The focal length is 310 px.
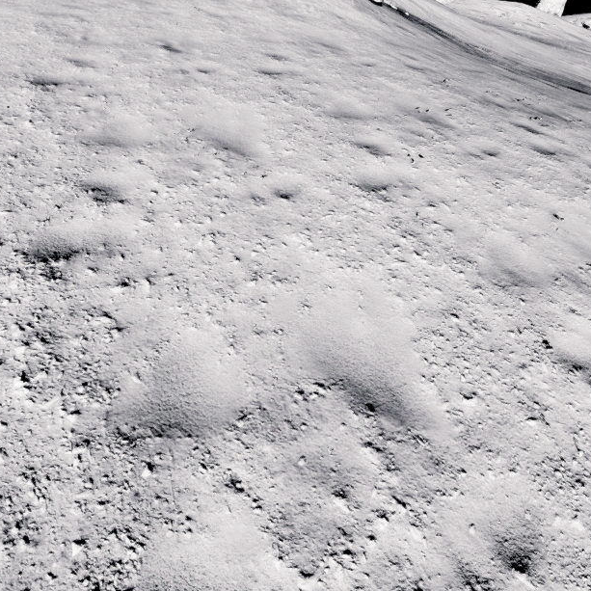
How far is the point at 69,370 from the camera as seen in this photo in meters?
2.57

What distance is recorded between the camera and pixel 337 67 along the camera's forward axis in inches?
287

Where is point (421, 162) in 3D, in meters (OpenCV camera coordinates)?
(2.11, -2.22, 5.12)

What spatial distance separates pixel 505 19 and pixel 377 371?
54.3 metres

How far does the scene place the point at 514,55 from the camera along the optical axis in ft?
62.6

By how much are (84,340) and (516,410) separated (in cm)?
397

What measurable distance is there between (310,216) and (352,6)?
12.0m

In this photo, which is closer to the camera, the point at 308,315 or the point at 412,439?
the point at 412,439

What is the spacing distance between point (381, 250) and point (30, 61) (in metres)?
7.38

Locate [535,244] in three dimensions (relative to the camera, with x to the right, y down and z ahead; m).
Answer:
(3.29, -0.70, 4.22)

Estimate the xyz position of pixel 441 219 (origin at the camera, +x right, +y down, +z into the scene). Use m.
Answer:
(2.04, -1.07, 4.31)

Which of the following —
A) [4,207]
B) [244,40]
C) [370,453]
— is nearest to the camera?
[370,453]

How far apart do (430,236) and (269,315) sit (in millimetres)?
2469

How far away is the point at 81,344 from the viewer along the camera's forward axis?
2.70m

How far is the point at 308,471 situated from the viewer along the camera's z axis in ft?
7.74

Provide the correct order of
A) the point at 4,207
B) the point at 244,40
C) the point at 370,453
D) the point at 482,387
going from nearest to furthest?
the point at 370,453
the point at 482,387
the point at 4,207
the point at 244,40

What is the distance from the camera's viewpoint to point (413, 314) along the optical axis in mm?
3314

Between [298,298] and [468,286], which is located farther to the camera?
[468,286]

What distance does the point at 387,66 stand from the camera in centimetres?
778

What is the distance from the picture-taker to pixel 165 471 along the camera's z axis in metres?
2.25

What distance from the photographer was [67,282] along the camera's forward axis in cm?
305

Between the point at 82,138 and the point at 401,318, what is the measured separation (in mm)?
5045

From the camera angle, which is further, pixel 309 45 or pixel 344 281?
pixel 309 45
